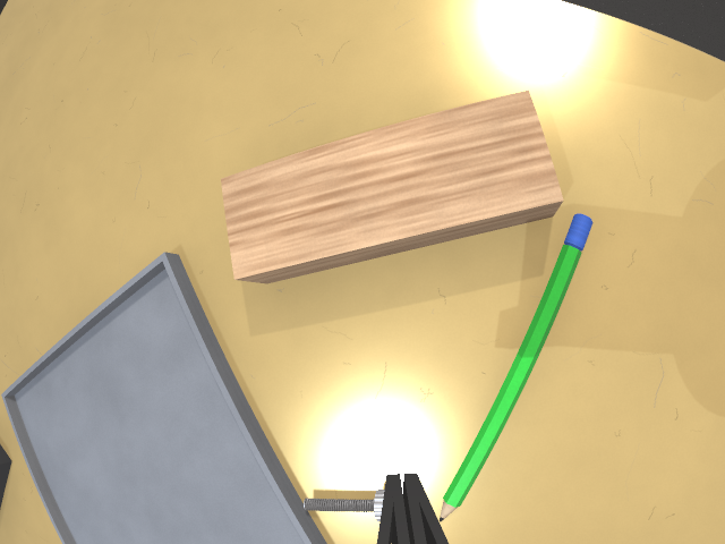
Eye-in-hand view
### What's the depth of the block @ (x=392, y=190) in this frame?
Options: 0.048 m | 0.321 m | 0.091 m | 0.171 m
0.171 m

### I'm checking: the spot at (x=555, y=201) further than 0.1 m from the camera?
Options: No | Yes
Yes

### Between the bolt @ (x=348, y=504) and the spot at (x=342, y=392), how far is it?
Options: 0.050 m | 0.082 m | 0.134 m
0.050 m

